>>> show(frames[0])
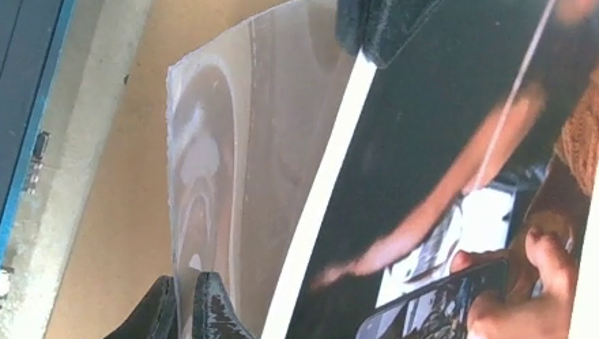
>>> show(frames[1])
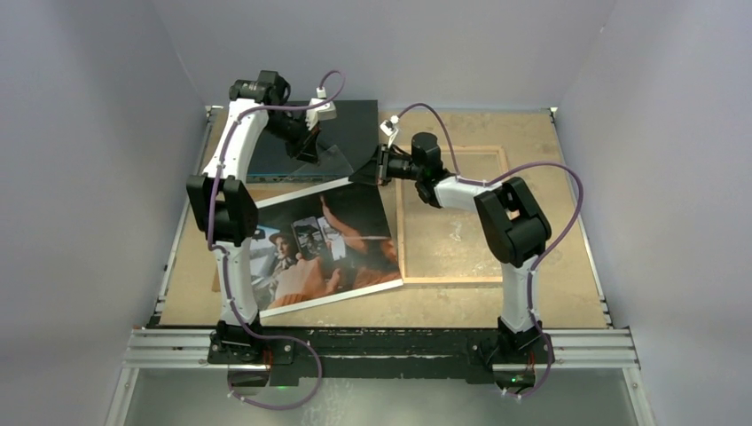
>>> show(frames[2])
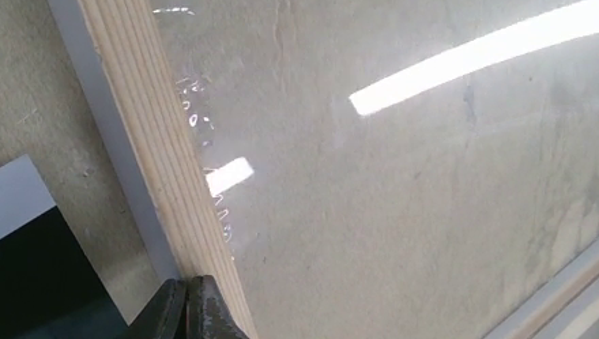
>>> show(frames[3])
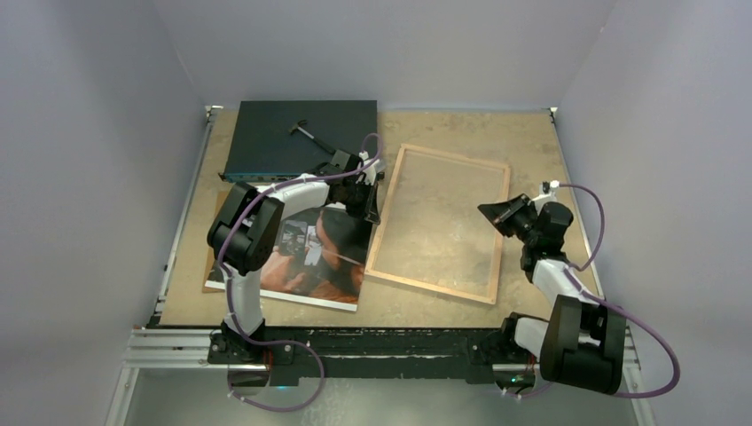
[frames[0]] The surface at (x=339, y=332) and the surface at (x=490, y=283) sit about 10.7 cm from each other.
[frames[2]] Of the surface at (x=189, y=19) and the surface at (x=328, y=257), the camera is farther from the surface at (x=328, y=257).
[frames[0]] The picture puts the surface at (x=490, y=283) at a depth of 36.7 cm.
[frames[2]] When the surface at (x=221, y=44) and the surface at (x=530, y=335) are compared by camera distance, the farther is the surface at (x=530, y=335).
